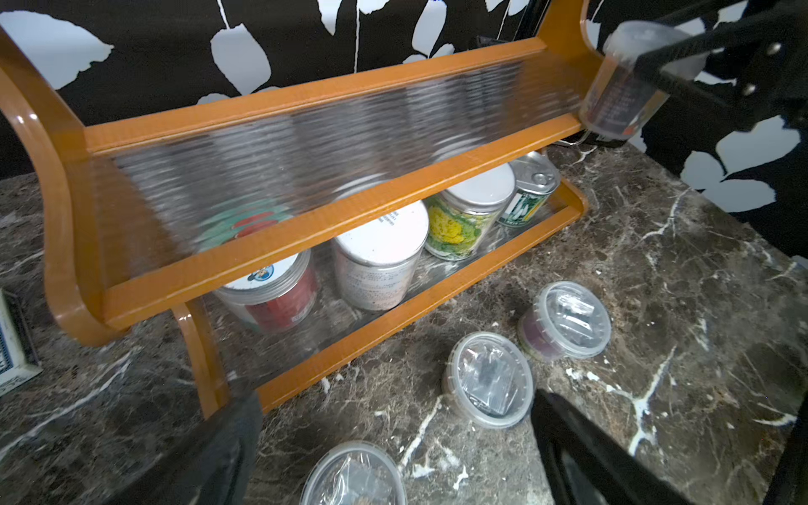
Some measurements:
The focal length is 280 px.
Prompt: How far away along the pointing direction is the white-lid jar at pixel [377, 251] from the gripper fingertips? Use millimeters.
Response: 131mm

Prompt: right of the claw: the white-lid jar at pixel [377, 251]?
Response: no

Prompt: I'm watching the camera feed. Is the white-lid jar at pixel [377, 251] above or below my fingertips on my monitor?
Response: above

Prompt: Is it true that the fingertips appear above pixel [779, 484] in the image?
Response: yes

